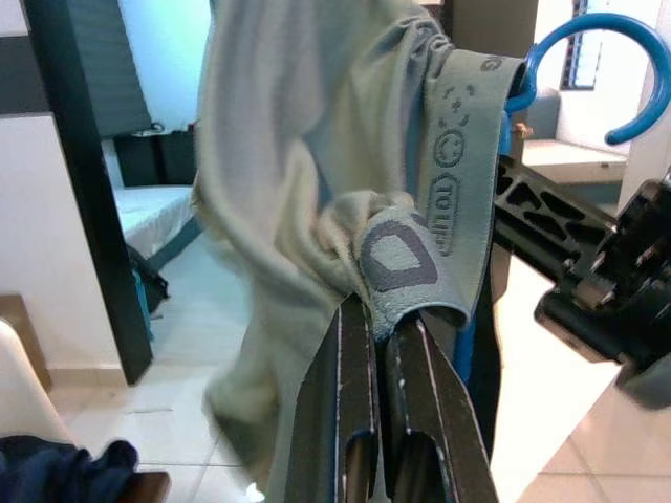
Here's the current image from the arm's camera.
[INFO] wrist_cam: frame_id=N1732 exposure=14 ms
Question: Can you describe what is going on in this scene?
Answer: A gripper with dark jaws is holding a pale grey-green piece of clothing by its printed elastic band, with a blue hook and another black mechanical device to the right. Behind it is a bright indoor space with light floor tiles. A doorway on the left opens onto a room with a bed.

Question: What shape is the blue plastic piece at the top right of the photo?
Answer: A curved hook

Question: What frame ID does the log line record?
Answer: The log line records frame ID N1732.

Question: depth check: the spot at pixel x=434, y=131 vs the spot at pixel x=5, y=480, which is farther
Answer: spot at pixel x=5, y=480

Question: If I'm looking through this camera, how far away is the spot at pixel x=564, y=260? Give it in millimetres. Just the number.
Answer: 160

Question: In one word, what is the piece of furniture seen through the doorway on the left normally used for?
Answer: Sleeping

